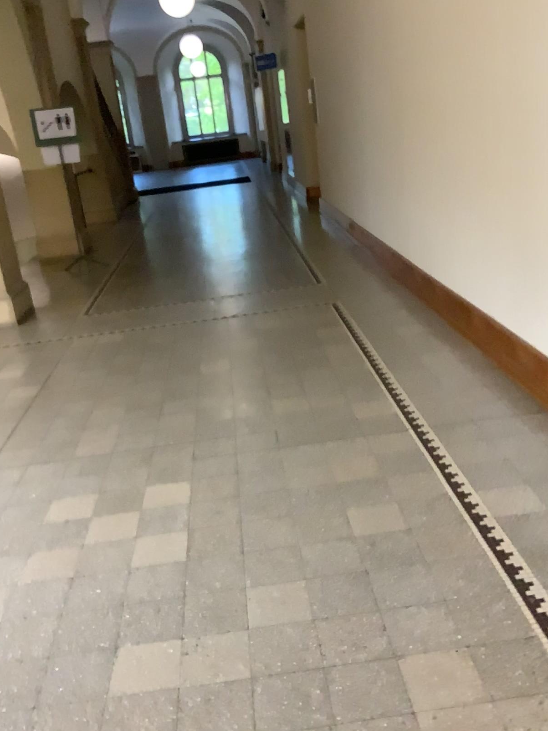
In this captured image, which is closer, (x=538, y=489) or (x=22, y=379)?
(x=538, y=489)

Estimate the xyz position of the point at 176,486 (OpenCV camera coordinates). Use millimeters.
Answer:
(-414, 511, 3134)

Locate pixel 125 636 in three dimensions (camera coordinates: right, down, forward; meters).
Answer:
(-0.45, 0.82, 2.26)

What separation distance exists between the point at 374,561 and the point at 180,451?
127 centimetres

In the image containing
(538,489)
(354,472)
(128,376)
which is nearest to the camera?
(538,489)

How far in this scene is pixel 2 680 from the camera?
2.13m

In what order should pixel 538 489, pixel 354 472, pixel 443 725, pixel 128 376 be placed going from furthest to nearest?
1. pixel 128 376
2. pixel 354 472
3. pixel 538 489
4. pixel 443 725

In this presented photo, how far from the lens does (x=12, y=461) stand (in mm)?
3551

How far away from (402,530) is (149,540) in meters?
0.93

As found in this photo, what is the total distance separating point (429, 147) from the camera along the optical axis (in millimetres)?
4755

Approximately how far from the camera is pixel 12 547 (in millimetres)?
2806

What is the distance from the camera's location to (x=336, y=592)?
2.34 meters

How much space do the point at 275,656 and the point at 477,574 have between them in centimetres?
70

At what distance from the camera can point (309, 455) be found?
3.27 metres

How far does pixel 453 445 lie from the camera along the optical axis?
3.18 meters

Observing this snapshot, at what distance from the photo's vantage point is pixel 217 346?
4.89m

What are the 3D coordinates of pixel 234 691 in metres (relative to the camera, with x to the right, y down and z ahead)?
(-0.11, 0.87, 2.00)

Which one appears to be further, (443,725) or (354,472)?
(354,472)

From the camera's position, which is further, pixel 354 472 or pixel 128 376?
pixel 128 376

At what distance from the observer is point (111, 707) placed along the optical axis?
1996mm

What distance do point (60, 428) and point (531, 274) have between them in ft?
8.20

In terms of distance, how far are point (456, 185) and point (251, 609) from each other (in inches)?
116

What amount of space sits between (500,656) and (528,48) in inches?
97.0
